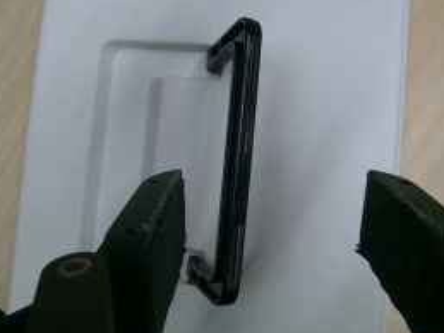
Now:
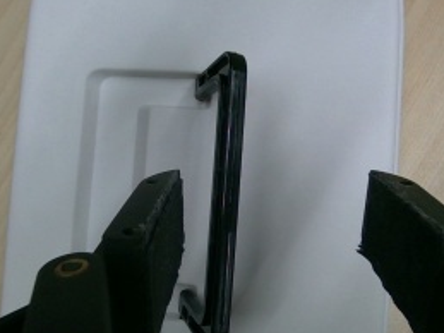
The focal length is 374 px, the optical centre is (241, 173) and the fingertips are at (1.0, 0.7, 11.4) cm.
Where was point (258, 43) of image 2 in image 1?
[270, 15]
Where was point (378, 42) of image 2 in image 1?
[385, 18]
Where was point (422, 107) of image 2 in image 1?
[425, 85]
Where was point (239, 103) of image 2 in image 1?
[253, 70]
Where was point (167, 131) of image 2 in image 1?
[179, 102]
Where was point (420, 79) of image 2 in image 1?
[424, 59]
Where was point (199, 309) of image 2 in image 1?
[209, 270]
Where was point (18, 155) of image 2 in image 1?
[30, 130]
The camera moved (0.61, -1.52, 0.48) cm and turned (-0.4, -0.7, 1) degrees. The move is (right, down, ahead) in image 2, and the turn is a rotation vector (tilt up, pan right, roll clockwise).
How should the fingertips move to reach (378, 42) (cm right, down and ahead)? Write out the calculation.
In image 1: (385, 18)
Lens distortion: small
With the camera's turn undone = (385, 18) rotated by (0.4, 0.7, -1) degrees = (388, 12)
Parallax in y = 12 - 42 = -30 px
Pixels from centre = 12 - 173 = -161 px
Depth = (focal length * move down - pixels from centre * move ahead) / parallax = (374 * (-1.52) - (-161) * 0.48) / (-30) = (-568.48 - (-77.28)) / (-30) = -491.2 / (-30) = 16.4 cm
Right of the camera = (x - centre x) * depth / focal length = (378 - 241) * 16.4 / 374 = 6.0 cm
Down from the camera = (y - centre y) * depth / focal length = (42 - 173) * 16.4 / 374 = -5.7 cm
Offset = (right, down, depth) - fingertips = (6.0, -5.7, 16.4) - (1.0, 0.7, 11.4) = (5.0, -6.4, 5.0) cm
Is that point where the fingertips would close? no
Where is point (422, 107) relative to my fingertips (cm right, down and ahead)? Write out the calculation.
In image 1: (425, 85)
Lens distortion: small
With the camera's turn undone = (425, 85) rotated by (0.4, 0.7, -1) degrees = (429, 78)
Parallax in y = 78 - 107 = -29 px
Pixels from centre = 78 - 173 = -95 px
Depth = (focal length * move down - pixels from centre * move ahead) / parallax = (374 * (-1.52) - (-95) * 0.48) / (-29) = (-568.48 - (-45.6)) / (-29) = -522.88 / (-29) = 18.0 cm
Right of the camera = (x - centre x) * depth / focal length = (422 - 241) * 18.0 / 374 = 8.7 cm
Down from the camera = (y - centre y) * depth / focal length = (107 - 173) * 18.0 / 374 = -3.2 cm
Offset = (right, down, depth) - fingertips = (8.7, -3.2, 18.0) - (1.0, 0.7, 11.4) = (7.7, -3.9, 6.6) cm
Is that point where the fingertips would close? no
